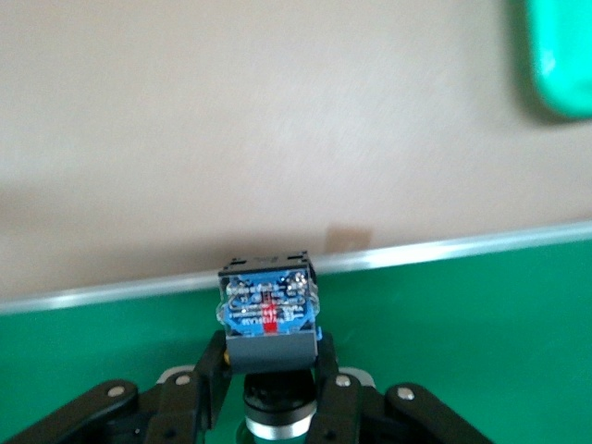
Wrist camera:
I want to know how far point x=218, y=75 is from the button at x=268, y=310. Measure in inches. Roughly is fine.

approx. 6 inches

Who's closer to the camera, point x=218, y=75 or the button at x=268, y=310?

the button at x=268, y=310

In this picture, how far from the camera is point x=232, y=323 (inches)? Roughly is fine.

approx. 5 inches

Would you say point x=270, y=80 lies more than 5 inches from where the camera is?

yes

